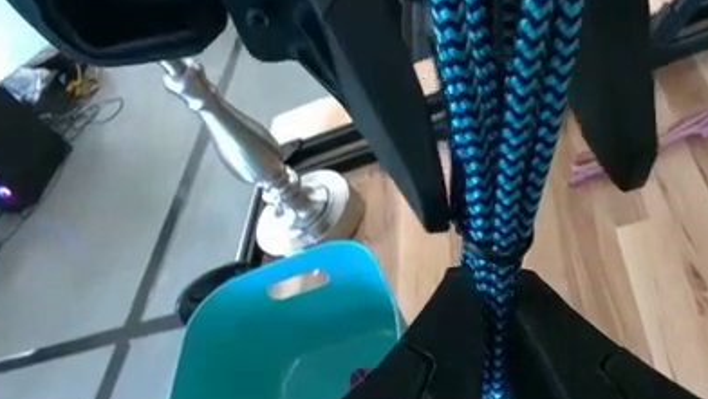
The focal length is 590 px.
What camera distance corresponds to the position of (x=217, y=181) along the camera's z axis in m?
2.765

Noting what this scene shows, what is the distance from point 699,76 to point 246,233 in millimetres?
562

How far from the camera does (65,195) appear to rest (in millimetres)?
3440

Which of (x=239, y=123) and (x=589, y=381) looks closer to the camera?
(x=589, y=381)

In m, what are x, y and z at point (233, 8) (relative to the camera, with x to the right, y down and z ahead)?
(-0.026, -0.043, 0.136)

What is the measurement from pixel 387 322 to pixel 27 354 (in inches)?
96.73

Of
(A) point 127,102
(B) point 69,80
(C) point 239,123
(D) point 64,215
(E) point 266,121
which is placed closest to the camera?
(C) point 239,123

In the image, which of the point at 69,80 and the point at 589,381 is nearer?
the point at 589,381

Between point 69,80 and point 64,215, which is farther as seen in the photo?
point 69,80

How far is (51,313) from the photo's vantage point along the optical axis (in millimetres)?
2682

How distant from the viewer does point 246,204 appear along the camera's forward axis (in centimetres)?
252.0

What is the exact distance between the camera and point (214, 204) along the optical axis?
2648 mm

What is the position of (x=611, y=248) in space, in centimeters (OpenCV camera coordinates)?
(23.5, 4.5, 50.7)

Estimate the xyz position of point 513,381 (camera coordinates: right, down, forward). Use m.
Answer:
(0.024, 0.027, 0.084)

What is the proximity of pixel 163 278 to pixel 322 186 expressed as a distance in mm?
1895

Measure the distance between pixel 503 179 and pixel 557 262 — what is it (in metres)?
0.479

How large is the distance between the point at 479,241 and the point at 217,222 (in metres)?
2.511

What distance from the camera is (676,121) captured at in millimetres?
559

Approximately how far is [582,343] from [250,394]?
0.531 meters

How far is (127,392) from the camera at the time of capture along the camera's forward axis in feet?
6.854

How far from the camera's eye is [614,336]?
453mm

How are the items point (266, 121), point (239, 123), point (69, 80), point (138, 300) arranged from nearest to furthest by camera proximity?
point (239, 123) < point (138, 300) < point (266, 121) < point (69, 80)

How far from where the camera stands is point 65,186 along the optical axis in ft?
11.530
